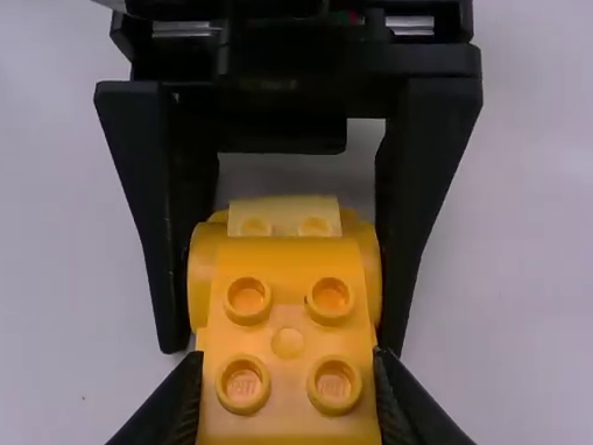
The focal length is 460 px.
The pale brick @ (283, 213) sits 117 mm from the camera.
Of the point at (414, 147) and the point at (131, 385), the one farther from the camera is the point at (131, 385).
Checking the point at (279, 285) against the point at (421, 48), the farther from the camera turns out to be the point at (421, 48).
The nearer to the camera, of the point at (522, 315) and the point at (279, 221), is the point at (279, 221).
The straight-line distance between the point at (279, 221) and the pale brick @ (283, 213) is 3 mm.
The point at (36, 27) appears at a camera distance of 243 mm.
